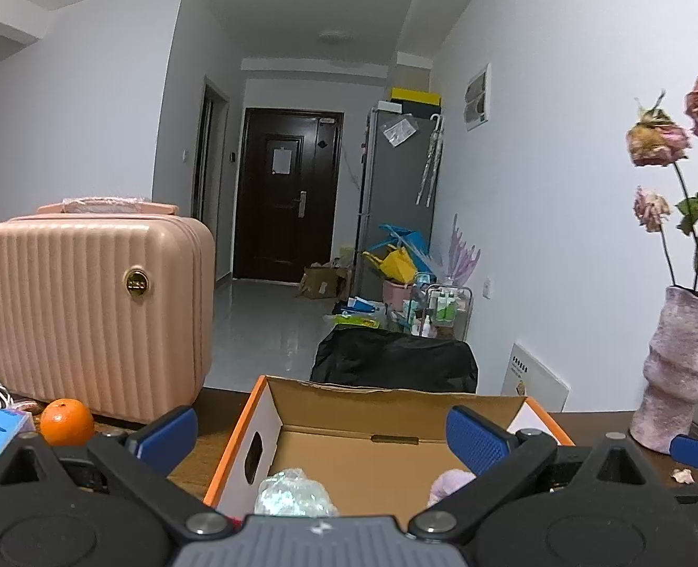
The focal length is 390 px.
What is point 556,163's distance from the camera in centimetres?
123.2

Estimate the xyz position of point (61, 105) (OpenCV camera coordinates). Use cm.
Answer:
(-212.0, -141.3, 214.3)

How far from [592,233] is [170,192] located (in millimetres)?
2721

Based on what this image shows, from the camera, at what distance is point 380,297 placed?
9.954 feet

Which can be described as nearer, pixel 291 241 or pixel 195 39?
pixel 195 39

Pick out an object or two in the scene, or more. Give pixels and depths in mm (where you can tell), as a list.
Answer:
- folded lilac towel [448,487]
- open cardboard box [357,403]: 438 mm
- pink ribbed suitcase [95,319]: 350 mm
- crinkly pale green bag [294,494]: 258 mm

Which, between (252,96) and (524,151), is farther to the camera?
(252,96)

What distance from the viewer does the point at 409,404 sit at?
439 millimetres

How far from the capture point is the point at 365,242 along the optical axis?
2.959 m

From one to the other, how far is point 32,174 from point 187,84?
4.693 ft

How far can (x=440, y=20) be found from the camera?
98.12 inches

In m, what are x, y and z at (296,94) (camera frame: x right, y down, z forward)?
(-0.594, -2.272, 4.288)

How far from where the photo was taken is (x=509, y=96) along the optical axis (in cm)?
161.2

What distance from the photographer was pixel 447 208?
2.587m

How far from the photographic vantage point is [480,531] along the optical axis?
0.054m

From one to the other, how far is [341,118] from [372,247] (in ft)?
7.436

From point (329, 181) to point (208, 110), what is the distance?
1.688m

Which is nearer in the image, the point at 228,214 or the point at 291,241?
the point at 228,214
